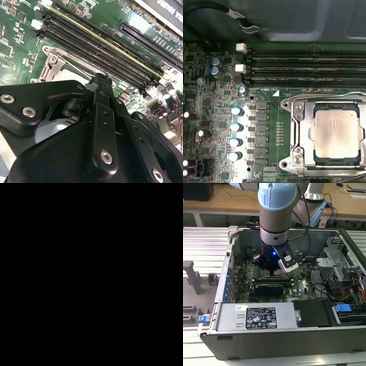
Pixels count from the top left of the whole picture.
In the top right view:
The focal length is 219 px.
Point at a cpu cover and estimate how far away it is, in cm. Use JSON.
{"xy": [303, 135], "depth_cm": 19.8}
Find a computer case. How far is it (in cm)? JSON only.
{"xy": [297, 4], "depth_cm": 16.6}
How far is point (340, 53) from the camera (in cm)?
21.5
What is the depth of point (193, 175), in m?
0.194
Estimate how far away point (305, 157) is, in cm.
19.4
